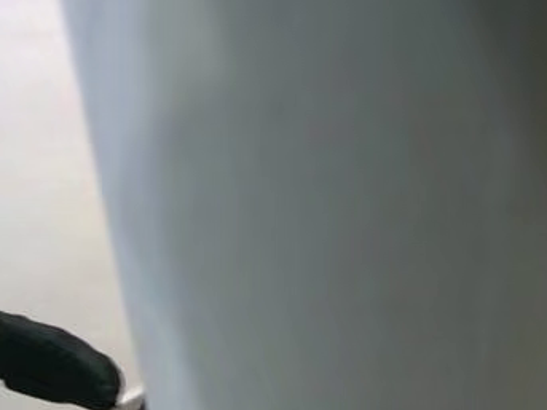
Tell me the distance from the viewpoint to the spot at pixel 321,2. (Unit: mm) Just the number.
44
How far off is the spot at pixel 160,8 from whoever took this picture (mm)? Just the number.
50
Depth reading at the spot at pixel 168,173 (mm)? Just the number.
53
What's the camera's distance to the spot at pixel 216,276 (mm)? Just the number.
53
Estimate the distance from the camera to the spot at pixel 292,257. (Unit: mm) Just the number.
49
Depth reading at the spot at pixel 278,122 (mm)? Just the number.
48
What's the camera depth reading for the spot at pixel 397,406 (mm)? Just the number.
50
